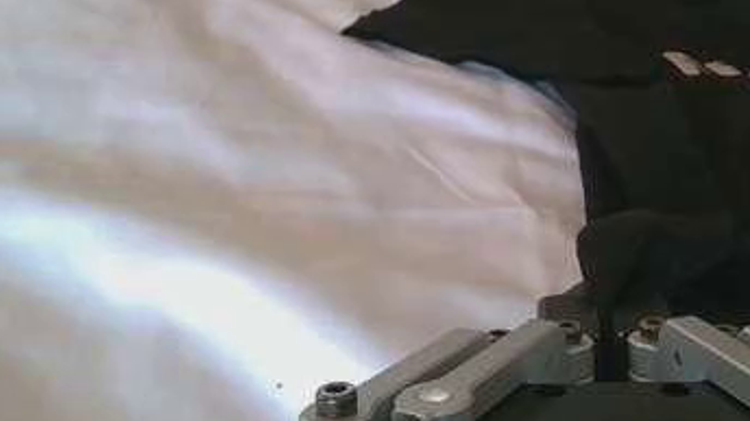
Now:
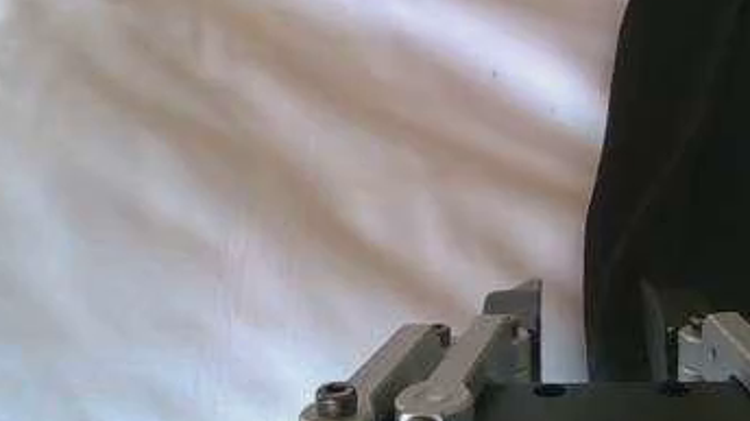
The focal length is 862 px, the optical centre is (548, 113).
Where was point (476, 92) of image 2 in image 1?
out of view
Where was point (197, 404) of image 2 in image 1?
out of view
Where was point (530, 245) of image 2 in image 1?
out of view
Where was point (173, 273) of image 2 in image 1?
out of view
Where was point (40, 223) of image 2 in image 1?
out of view
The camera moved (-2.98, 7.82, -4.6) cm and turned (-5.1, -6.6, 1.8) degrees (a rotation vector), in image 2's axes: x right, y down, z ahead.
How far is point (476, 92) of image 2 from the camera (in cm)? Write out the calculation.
Match in image 1: out of view, so can't triangulate
Estimated depth ≈ 31.6 cm
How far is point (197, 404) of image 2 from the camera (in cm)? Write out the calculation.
Match in image 1: out of view, so can't triangulate
Estimated depth ≈ 19.2 cm
